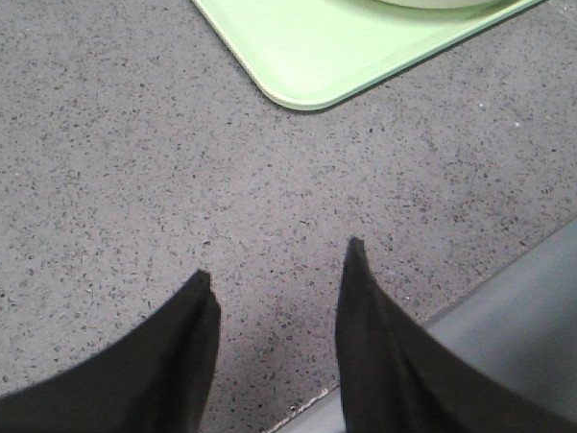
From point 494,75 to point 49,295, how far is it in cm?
30.7

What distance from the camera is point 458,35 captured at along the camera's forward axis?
321mm

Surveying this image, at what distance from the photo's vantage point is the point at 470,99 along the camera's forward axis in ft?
1.023

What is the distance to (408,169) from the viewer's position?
285 mm

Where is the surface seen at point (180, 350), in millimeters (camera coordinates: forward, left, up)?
(88, 20, -25)

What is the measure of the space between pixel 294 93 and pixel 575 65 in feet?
0.658

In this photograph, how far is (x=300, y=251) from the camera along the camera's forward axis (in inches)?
10.17

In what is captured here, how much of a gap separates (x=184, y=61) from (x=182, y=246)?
134 mm

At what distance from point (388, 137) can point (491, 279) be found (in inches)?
4.05

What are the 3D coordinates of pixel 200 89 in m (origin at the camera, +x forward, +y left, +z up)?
(0.305, 0.058, 0.083)

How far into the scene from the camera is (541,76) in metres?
0.324

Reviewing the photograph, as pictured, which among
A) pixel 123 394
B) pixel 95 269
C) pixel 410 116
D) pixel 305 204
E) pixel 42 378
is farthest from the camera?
pixel 410 116

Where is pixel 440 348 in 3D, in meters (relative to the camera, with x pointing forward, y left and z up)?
(0.085, -0.027, -0.024)

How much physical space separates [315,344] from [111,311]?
0.339ft

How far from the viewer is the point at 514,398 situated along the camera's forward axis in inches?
2.81

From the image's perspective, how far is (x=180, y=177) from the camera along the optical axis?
276mm

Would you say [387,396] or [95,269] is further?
[95,269]

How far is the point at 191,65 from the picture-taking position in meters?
0.313

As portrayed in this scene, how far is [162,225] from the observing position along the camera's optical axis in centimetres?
26.2

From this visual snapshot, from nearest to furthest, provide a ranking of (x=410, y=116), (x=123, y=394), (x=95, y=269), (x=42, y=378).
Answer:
(x=123, y=394), (x=42, y=378), (x=95, y=269), (x=410, y=116)

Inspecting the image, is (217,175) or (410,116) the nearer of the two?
(217,175)

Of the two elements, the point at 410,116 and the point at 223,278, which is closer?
the point at 223,278

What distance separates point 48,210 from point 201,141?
93 mm
